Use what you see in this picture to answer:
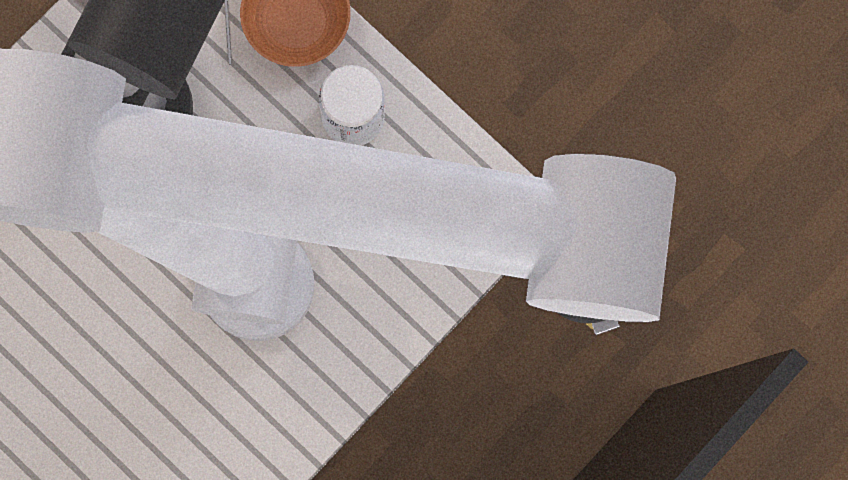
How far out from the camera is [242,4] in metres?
1.861

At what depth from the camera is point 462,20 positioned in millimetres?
2549

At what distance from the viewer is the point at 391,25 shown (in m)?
2.544

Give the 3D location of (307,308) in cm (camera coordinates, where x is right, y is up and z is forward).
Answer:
(-13.0, -7.6, 182.5)

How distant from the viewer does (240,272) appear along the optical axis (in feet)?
5.068

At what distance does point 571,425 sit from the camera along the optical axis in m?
2.465

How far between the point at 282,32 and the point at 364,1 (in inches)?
26.66

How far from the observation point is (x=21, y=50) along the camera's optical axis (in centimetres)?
107.6

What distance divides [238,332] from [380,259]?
0.598ft

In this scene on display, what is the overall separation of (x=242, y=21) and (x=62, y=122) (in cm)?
80.5

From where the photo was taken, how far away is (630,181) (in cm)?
114.6

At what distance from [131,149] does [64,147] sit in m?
0.044

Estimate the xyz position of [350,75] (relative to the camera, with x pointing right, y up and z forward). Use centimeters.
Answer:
(-8.0, 17.8, 177.3)

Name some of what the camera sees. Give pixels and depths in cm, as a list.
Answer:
- hex key (228, 32): 188.7 cm

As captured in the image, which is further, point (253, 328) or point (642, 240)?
point (253, 328)

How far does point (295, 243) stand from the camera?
1676 millimetres

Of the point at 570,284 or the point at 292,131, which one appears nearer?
the point at 570,284
